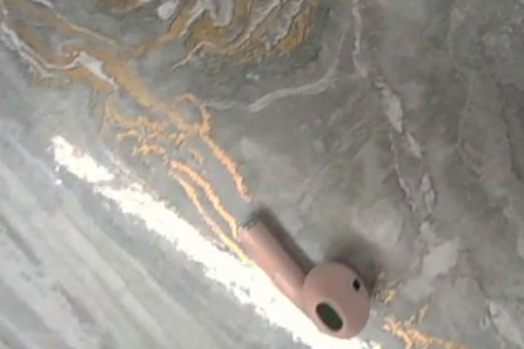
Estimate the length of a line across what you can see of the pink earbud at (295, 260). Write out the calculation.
Physical size ≈ 3.3 cm
Edges: (252, 219), (363, 325)
Apparent size = √((363 - 252)² + (325 - 219)²) = 153 px
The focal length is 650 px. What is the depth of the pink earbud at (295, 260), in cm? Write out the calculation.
Distance = focal length · physical size / apparent size = 650 · 3.3 / 153 = 14.0 cm
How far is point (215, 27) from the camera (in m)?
0.134
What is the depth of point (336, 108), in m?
0.131
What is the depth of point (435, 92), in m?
0.126
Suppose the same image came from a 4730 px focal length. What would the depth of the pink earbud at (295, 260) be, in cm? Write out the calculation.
Distance = focal length · physical size / apparent size = 4730 · 3.3 / 153 = 102.0 cm
